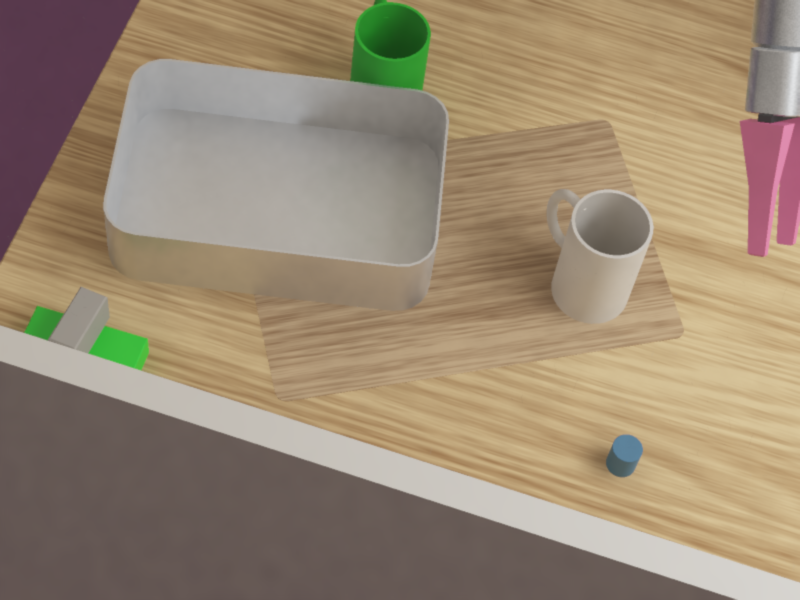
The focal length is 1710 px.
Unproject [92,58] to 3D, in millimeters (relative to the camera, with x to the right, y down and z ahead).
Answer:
(-510, -401, 2838)

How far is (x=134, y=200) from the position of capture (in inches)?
63.62

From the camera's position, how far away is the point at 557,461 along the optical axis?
1515mm

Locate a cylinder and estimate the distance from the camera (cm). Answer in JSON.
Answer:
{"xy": [624, 455], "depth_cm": 148.7}

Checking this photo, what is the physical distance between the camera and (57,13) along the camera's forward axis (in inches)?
113.45

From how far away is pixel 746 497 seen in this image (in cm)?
151.2

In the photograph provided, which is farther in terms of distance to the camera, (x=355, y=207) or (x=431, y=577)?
(x=355, y=207)

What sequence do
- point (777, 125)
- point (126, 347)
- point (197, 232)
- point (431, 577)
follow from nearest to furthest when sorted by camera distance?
point (431, 577), point (777, 125), point (126, 347), point (197, 232)

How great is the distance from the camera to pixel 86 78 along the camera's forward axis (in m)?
2.816

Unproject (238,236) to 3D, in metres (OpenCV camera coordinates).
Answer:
(-0.152, -0.060, 1.605)

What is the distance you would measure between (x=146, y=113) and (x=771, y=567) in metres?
0.727

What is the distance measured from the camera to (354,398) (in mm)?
1530

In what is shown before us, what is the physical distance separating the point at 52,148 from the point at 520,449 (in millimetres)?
1438

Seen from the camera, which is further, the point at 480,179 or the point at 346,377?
the point at 480,179

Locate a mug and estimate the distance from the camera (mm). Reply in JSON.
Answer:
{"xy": [589, 271], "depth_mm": 1521}

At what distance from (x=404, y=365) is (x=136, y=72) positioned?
1.227ft

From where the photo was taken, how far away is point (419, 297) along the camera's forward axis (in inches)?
62.10

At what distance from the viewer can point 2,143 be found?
273.5cm

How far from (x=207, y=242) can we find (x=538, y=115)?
39.3 centimetres
